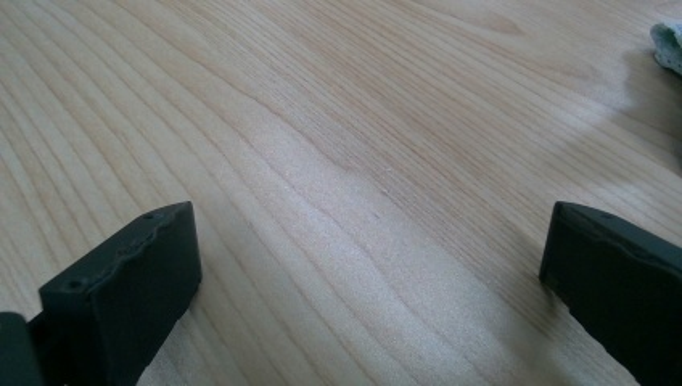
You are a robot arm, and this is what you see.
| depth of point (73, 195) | 10.7cm |
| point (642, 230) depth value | 6.4cm |
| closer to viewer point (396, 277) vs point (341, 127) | Point (396, 277) |
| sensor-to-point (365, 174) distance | 10.9cm |
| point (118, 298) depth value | 5.6cm |
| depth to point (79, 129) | 11.8cm |
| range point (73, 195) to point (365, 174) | 9.0cm |
